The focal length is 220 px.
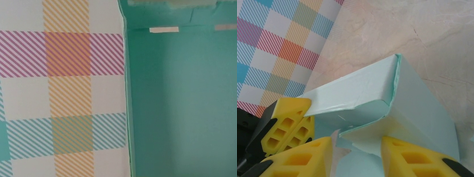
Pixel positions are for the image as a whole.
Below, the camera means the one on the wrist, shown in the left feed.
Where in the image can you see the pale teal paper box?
[209,128]

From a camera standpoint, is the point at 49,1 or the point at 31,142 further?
the point at 31,142

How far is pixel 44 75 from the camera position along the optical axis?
46.8 centimetres

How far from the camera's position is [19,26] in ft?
1.46

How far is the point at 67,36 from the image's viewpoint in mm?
466

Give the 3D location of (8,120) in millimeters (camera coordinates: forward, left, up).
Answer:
(466, 224, -68)

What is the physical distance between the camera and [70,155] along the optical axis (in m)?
0.51

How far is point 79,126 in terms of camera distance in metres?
0.50

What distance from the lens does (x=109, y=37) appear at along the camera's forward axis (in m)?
0.49

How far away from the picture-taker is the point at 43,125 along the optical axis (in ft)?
1.58

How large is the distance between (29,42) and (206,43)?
0.40 metres

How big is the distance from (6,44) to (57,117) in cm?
17.2

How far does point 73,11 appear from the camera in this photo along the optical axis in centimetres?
46.2

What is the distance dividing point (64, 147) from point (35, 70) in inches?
7.08

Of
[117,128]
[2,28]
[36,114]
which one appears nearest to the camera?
[2,28]

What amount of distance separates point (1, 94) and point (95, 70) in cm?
19.4

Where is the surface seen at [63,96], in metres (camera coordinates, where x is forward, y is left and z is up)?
(0.484, 0.117, -0.017)

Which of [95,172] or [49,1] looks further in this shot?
[95,172]
